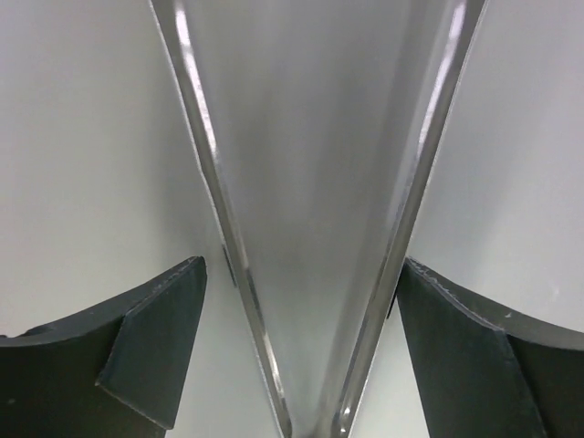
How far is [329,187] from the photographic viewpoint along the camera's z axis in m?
0.145

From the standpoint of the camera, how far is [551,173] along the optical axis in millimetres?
138

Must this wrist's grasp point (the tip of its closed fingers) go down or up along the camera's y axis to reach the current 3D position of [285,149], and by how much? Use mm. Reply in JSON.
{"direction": "up", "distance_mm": 47}

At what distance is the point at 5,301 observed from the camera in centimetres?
16.6

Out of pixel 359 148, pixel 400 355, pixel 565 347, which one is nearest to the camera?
pixel 565 347

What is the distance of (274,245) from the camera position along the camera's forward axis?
0.498 ft

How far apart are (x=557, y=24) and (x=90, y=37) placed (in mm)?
173

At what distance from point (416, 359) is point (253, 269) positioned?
74 mm

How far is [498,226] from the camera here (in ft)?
0.473

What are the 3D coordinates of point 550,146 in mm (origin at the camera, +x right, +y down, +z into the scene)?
(98, -28, 136)

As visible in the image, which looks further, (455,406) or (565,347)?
(455,406)

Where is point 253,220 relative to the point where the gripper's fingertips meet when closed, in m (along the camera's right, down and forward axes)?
(-0.019, -0.019, 0.001)

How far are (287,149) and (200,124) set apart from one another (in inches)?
1.43

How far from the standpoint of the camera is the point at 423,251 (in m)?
0.149

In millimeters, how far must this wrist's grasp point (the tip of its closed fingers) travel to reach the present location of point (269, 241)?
16

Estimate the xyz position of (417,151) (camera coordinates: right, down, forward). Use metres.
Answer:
(0.047, -0.027, 0.139)

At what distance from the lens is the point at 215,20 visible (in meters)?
0.132

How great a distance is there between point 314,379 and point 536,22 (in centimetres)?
16.9

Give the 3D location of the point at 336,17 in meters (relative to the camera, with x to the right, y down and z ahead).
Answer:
(0.014, -0.074, 0.129)

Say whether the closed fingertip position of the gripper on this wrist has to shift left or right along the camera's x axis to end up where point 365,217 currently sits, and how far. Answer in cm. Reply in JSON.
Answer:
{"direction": "right", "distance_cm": 2.7}

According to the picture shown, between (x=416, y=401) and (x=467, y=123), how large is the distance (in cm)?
12.7

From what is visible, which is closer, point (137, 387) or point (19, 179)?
point (137, 387)

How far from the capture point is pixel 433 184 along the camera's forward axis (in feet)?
0.465

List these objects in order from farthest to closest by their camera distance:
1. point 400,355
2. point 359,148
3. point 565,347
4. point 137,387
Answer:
point 400,355
point 359,148
point 137,387
point 565,347

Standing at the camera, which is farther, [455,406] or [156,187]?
[156,187]

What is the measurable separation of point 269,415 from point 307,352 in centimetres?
4.0

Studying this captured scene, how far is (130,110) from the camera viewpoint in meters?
0.142
